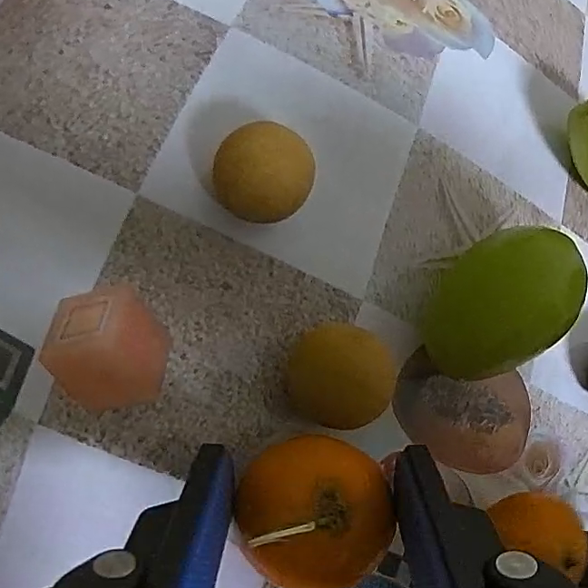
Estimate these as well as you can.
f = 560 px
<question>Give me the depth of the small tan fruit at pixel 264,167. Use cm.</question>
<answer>12.5</answer>
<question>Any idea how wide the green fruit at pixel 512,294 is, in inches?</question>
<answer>1.3</answer>
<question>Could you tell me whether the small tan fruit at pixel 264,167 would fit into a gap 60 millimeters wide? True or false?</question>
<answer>true</answer>
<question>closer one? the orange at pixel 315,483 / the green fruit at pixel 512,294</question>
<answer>orange</answer>
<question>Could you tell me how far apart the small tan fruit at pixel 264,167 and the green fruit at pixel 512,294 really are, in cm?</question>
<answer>6.8</answer>
